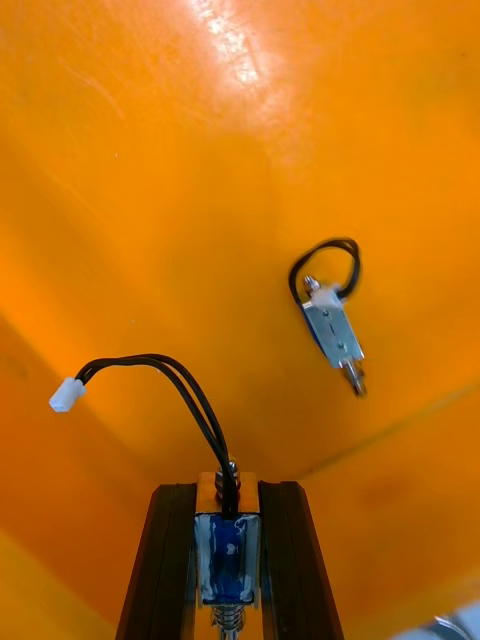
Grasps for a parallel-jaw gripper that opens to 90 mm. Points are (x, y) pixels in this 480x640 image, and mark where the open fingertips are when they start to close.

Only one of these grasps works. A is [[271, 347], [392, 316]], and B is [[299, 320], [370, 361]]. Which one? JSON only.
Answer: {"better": "A", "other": "too_narrow"}

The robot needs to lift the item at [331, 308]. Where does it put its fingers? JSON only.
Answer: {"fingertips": [[296, 359], [376, 323]]}

